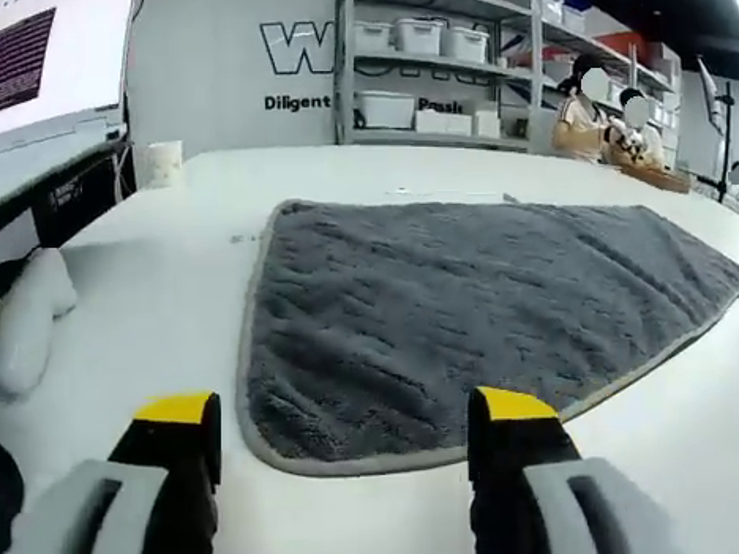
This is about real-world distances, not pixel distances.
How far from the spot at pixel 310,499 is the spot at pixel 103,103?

Roughly 34.6 cm in a straight line.

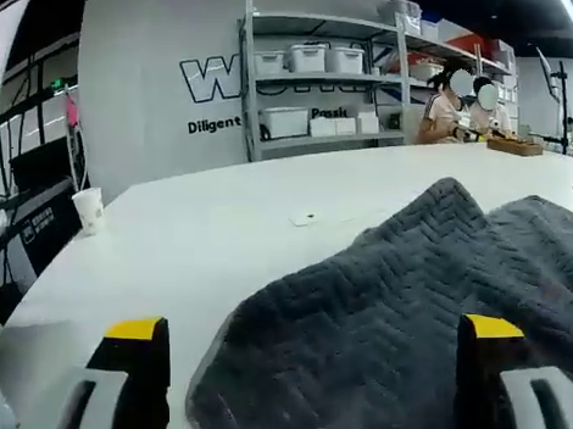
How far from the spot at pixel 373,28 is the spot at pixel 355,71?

Roughly 59.7 cm in a straight line.

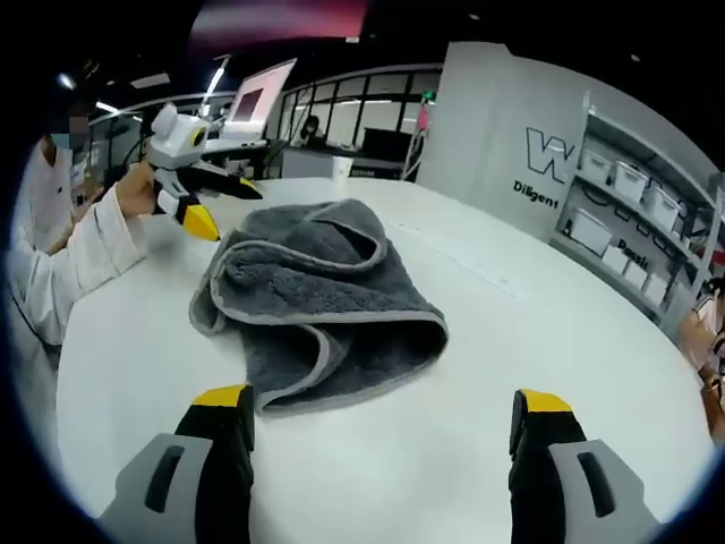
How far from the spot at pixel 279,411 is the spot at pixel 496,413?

Roughly 16.2 cm in a straight line.

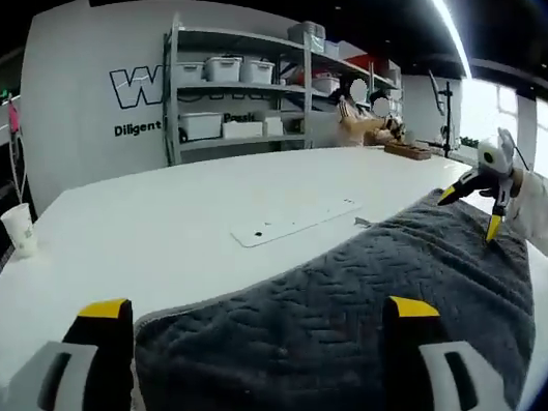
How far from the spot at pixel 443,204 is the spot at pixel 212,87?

Roughly 205.5 cm in a straight line.

